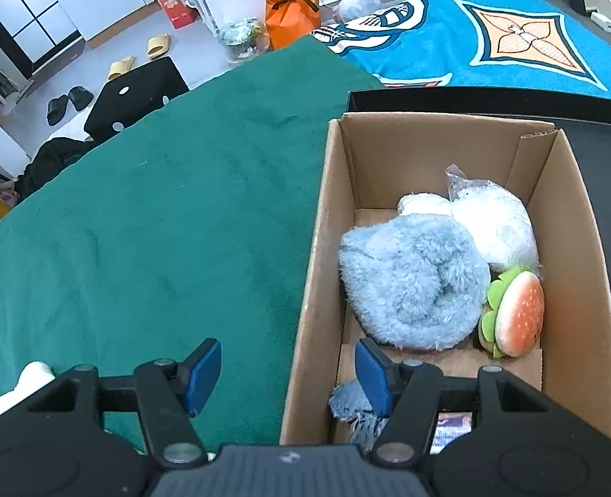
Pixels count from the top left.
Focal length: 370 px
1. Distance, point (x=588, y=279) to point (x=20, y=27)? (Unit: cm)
Somewhere around 328.1 centimeters.
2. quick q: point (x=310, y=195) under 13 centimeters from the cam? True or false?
False.
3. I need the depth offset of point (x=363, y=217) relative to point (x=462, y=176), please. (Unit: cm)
It's 5.7 centimeters deeper.
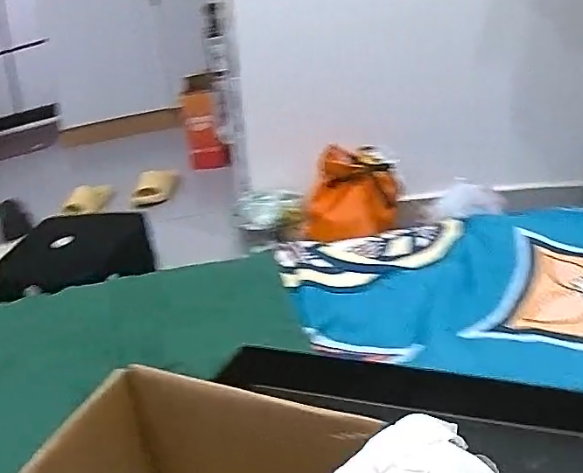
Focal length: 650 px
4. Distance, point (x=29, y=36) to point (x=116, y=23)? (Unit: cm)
Somewhere around 70.3 centimeters.
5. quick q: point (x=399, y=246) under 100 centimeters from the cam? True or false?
True.
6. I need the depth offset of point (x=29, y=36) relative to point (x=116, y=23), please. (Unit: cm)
It's 40.6 centimeters deeper.
